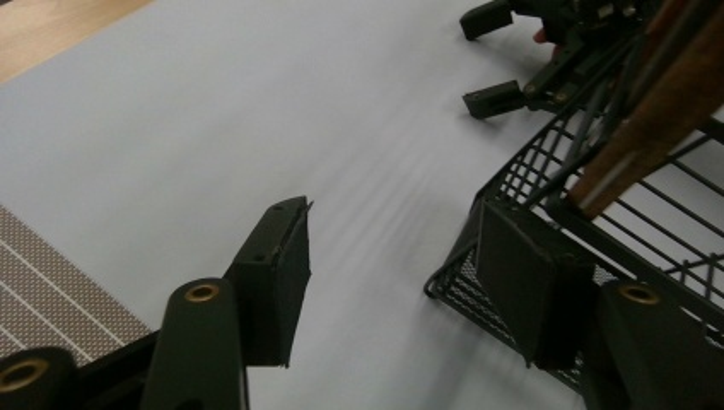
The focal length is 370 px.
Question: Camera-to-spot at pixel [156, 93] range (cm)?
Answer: 24.1 cm

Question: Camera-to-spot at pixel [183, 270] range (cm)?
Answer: 20.1 cm

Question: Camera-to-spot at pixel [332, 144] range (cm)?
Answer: 25.3 cm

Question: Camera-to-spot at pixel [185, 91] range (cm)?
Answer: 24.7 cm

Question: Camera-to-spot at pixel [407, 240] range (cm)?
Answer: 23.8 cm

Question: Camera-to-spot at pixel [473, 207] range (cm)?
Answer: 24.1 cm

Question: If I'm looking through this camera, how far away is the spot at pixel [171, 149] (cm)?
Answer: 22.8 cm

